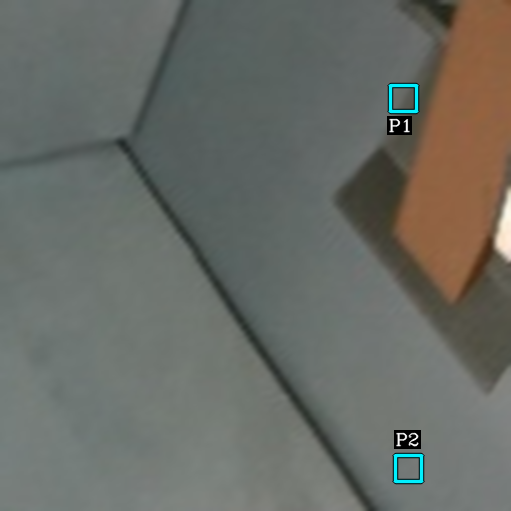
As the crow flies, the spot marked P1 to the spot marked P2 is 7.0 inches.
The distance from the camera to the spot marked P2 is 15.9 inches.
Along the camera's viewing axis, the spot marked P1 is 14.5 inches out.
